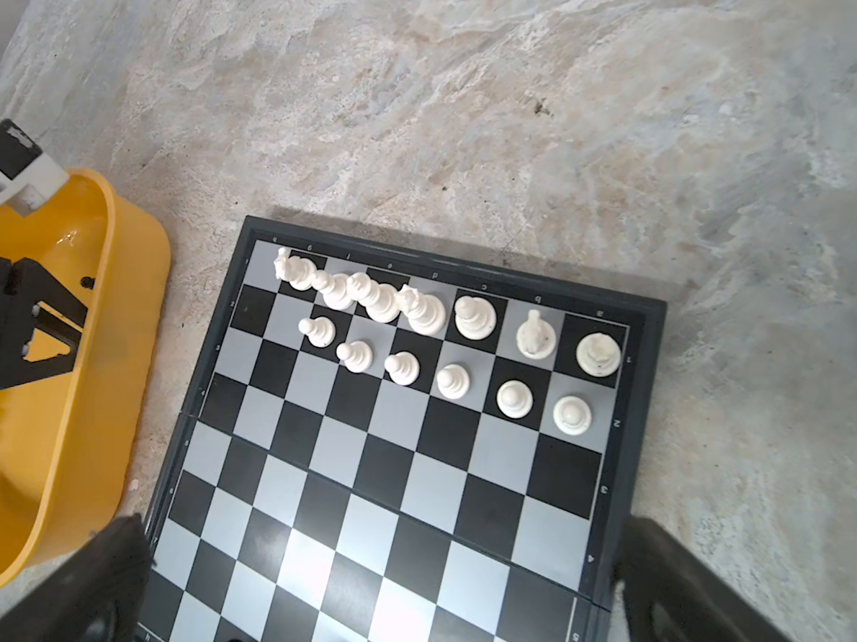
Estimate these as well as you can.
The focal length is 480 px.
required lateral move for the yellow tray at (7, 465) - Left.
L/R offset from the jaws to the chessboard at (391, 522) - 0.9 cm right.
lateral correction for the white chessmen at (535, 336) - Right.
